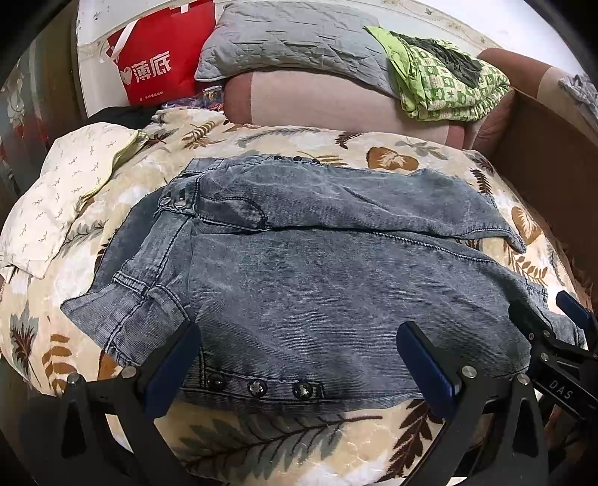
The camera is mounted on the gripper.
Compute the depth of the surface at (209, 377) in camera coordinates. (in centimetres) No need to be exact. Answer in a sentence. The surface at (209, 377) sits about 14 centimetres away.
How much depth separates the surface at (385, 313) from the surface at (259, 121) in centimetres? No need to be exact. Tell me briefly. Approximately 38 centimetres.
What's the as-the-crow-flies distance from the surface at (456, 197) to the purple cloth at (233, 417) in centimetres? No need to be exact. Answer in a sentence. I can't see the purple cloth here.
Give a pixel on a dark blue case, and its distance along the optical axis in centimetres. I can't tell, because I don't see any dark blue case.
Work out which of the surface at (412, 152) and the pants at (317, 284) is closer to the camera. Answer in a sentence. Pretty sure it's the pants at (317, 284).
